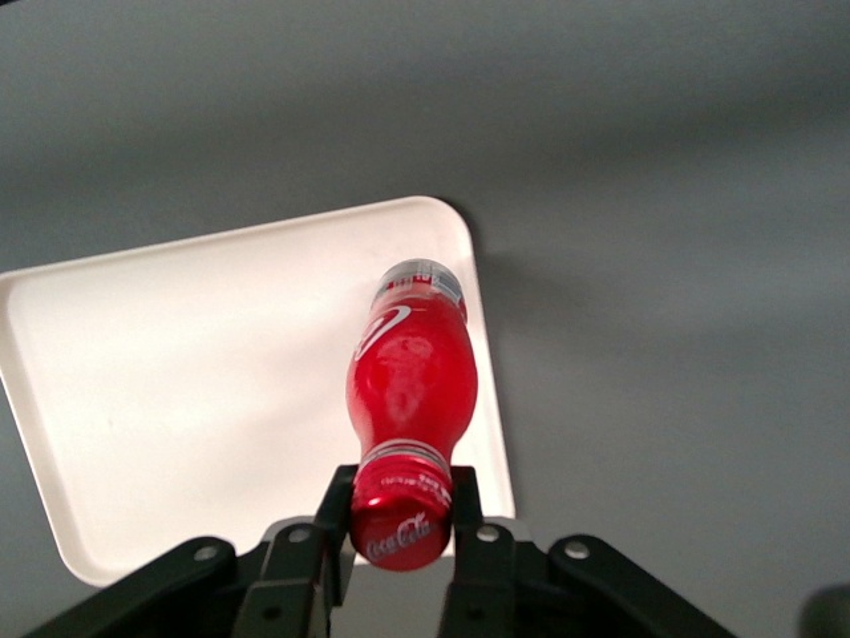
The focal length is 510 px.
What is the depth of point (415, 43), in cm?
32.6
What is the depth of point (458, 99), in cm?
33.0
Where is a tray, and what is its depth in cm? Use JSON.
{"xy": [173, 372], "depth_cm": 38.4}
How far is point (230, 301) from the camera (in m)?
0.369
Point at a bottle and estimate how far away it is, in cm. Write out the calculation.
Pixel: (412, 386)
Edge pixels: (351, 415), (470, 415)
Size in the image = 470 − 351 = 119 px
Actual size ≈ 4.3 cm
Depth = focal length × actual size / size in the image = 510 × 4.3 / 119 = 18.4 cm
